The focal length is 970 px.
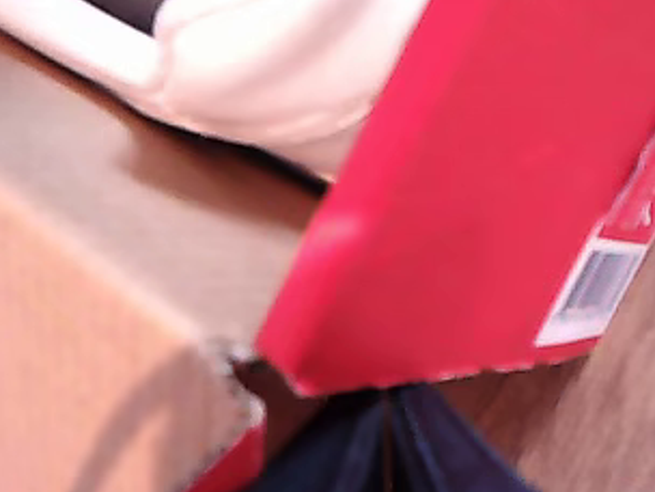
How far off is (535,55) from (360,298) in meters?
0.031

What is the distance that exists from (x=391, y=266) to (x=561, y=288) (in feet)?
0.191

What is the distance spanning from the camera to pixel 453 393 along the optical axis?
0.209 m

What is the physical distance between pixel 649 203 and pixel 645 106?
0.034 meters

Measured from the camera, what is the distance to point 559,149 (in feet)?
0.391

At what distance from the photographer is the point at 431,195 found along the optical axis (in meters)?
0.099

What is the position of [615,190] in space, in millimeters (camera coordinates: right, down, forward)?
(43, -8, 145)

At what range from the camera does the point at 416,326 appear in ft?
0.369

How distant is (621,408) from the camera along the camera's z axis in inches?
7.54

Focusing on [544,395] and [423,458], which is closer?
[423,458]

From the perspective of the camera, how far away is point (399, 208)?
95 mm

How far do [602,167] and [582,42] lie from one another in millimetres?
31

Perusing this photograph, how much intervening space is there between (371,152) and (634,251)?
10.0 centimetres

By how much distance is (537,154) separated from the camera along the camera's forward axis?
0.375 feet

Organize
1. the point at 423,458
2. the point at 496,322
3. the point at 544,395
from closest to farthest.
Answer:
1. the point at 423,458
2. the point at 496,322
3. the point at 544,395

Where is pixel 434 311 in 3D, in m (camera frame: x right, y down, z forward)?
(0.012, 0.008, 0.114)

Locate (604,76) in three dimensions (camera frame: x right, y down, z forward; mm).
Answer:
(34, -21, 118)

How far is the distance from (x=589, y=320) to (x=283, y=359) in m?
0.096

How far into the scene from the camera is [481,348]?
0.438 feet

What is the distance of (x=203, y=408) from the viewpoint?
97mm

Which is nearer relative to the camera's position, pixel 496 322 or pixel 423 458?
pixel 423 458

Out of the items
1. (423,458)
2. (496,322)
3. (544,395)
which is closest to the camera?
(423,458)
